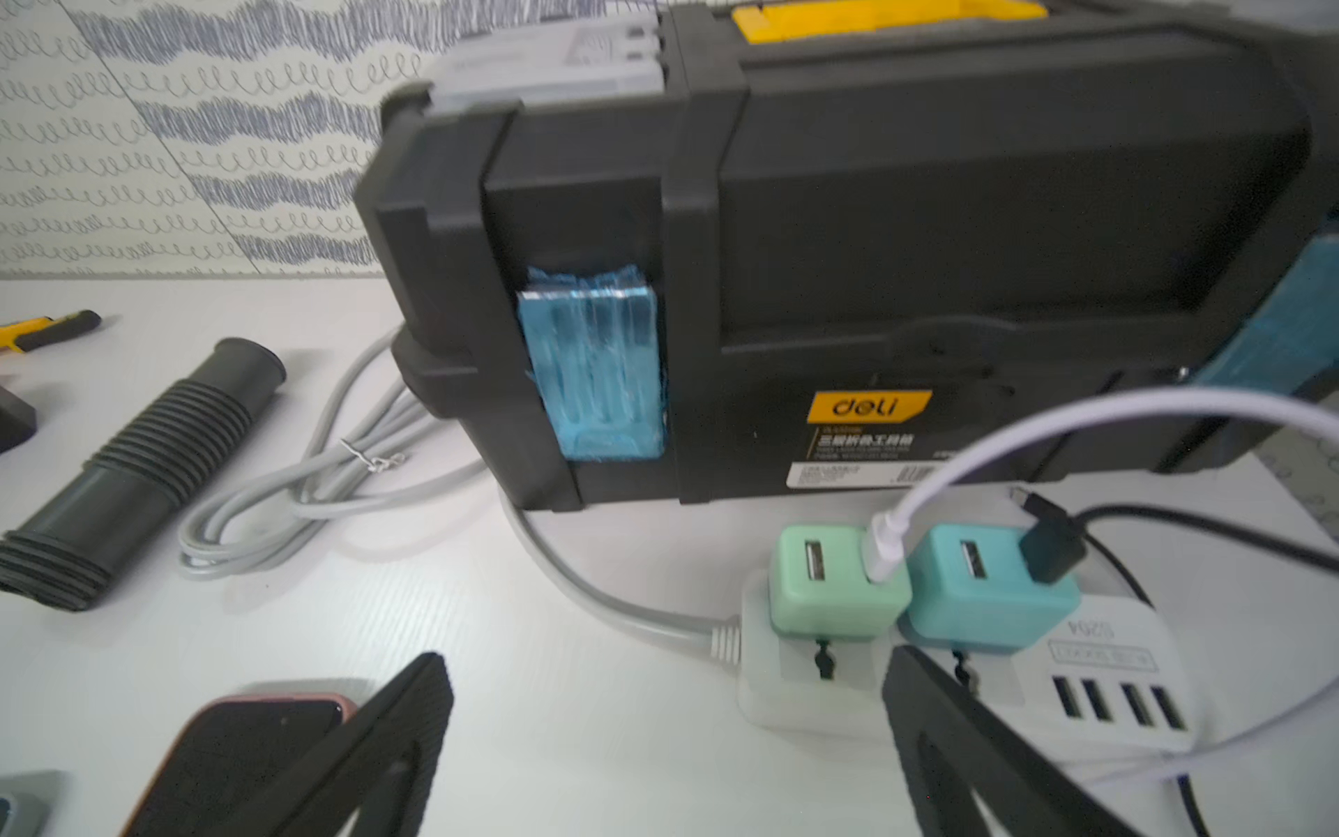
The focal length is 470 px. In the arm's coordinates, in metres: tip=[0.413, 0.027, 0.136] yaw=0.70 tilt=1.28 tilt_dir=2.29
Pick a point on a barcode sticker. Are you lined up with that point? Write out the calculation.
Barcode sticker: at (811, 475)
Where the gripper would land if lowered straight down: (681, 803)
Error right in the picture ≈ 0.067 m
Error up in the picture ≈ 0.114 m
Picture right, in the arm's axes = (cos(yaw), sin(yaw)) = (cos(0.70), sin(0.70)) = (0.765, 0.644)
Picture up, in the arm's axes = (-sin(yaw), cos(yaw)) = (-0.644, 0.765)
Move = error right * picture right + error up * picture up = 0.067 * (0.765, 0.644) + 0.114 * (-0.644, 0.765) = (-0.022, 0.130) m
Target = tip + move = (0.413, 0.027) + (-0.022, 0.130) = (0.391, 0.157) m
Length of the move = sqrt((-0.022)^2 + 0.130^2) = 0.132 m
Lined up (within 0.02 m)? 0.132 >= 0.02, so no
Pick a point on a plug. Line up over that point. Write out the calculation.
Plug: at (983, 605)
Where the gripper would land if lowered straight down: (681, 803)
Error right in the picture ≈ 0.096 m
Error up in the picture ≈ 0.034 m
Picture right, in the arm's axes = (cos(yaw), sin(yaw)) = (cos(0.70), sin(0.70)) = (0.765, 0.644)
Picture up, in the arm's axes = (-sin(yaw), cos(yaw)) = (-0.644, 0.765)
Move = error right * picture right + error up * picture up = 0.096 * (0.765, 0.644) + 0.034 * (-0.644, 0.765) = (0.052, 0.088) m
Target = tip + move = (0.413, 0.027) + (0.052, 0.088) = (0.465, 0.115) m
Length of the move = sqrt(0.052^2 + 0.088^2) = 0.102 m
Lined up already (within 0.02 m)? 0.102 >= 0.02, so no
